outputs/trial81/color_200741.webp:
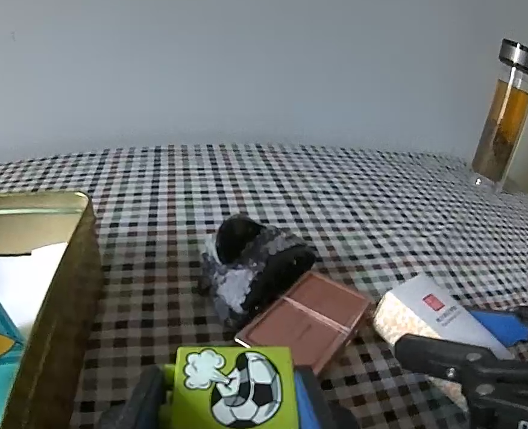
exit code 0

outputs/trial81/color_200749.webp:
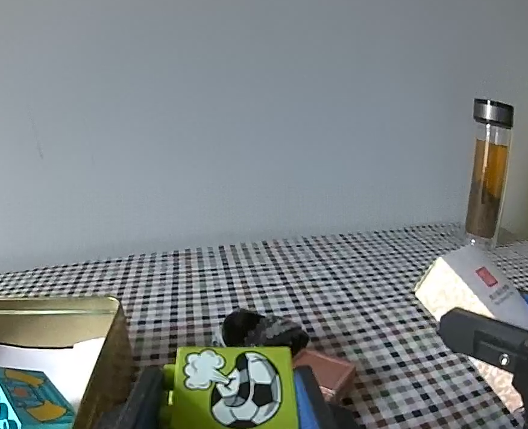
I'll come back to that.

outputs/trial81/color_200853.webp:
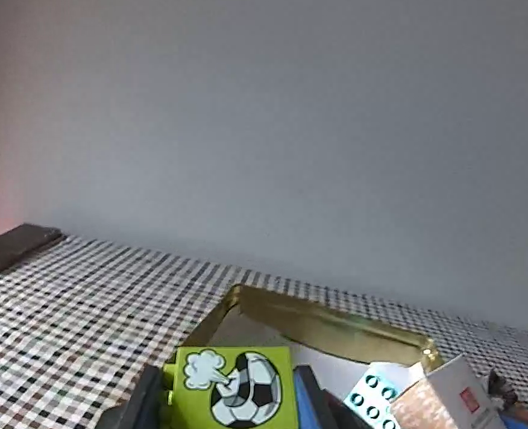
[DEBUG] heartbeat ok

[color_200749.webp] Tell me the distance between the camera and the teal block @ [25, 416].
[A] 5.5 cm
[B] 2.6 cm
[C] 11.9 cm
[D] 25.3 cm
[C]
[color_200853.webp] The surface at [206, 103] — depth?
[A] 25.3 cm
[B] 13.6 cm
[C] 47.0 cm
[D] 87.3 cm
[C]
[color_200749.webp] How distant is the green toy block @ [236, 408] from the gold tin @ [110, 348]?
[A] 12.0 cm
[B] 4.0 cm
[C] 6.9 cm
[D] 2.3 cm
[A]
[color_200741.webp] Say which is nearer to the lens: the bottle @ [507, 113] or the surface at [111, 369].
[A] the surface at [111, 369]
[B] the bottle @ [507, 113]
[A]
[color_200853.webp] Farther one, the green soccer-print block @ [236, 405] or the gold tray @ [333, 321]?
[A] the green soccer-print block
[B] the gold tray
[B]
